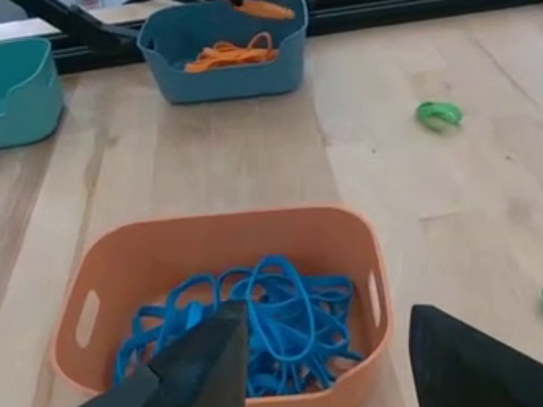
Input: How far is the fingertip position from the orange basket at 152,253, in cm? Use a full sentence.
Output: The Euclidean distance from the gripper fingertips to the orange basket at 152,253 is 20.5 centimeters.
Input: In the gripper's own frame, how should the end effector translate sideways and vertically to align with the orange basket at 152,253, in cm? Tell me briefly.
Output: Move 8.8 centimeters to the left and 5.8 centimeters down.
